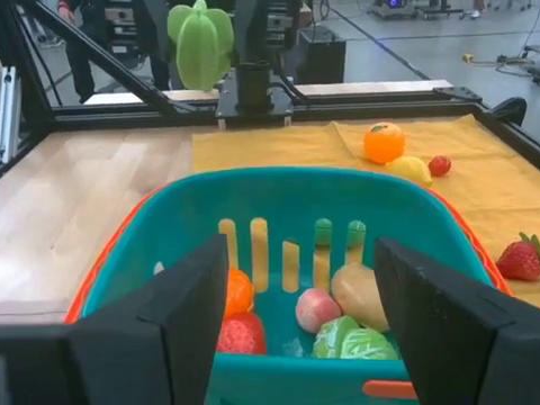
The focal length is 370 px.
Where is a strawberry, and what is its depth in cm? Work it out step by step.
Position in the image: (522, 258)
Opposite edges: (523, 280), (527, 235)
Span in pixels = √((527 - 523)² + (280 - 235)²) = 45 px
Physical span ≈ 4.1 cm
Distance from the camera = focal length × physical span / span in pixels = 370 × 4.1 / 45 = 33.7 cm
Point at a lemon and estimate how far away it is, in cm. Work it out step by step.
Position in the image: (407, 169)
Opposite edges: (392, 161), (431, 175)
Span in pixels = √((431 - 392)² + (175 - 161)²) = 41 px
Physical span ≈ 4.5 cm
Distance from the camera = focal length × physical span / span in pixels = 370 × 4.5 / 41 = 40.6 cm
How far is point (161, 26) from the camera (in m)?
0.33
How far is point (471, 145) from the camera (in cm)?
51.6
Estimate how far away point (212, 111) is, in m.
0.60
